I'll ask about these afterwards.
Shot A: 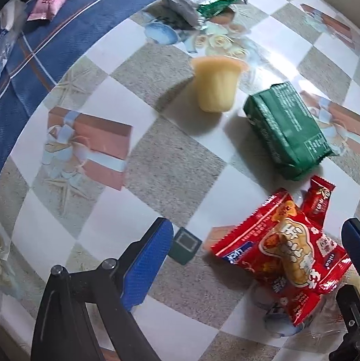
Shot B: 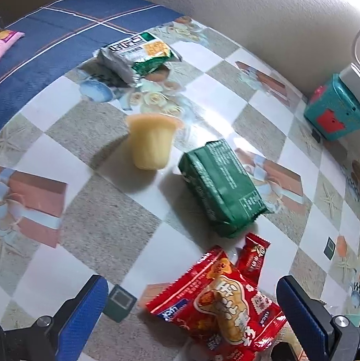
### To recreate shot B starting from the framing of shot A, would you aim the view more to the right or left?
right

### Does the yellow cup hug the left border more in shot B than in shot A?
yes

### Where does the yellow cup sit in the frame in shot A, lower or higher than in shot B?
higher

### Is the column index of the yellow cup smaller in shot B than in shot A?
yes

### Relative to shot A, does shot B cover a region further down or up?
up

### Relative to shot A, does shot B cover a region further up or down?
up

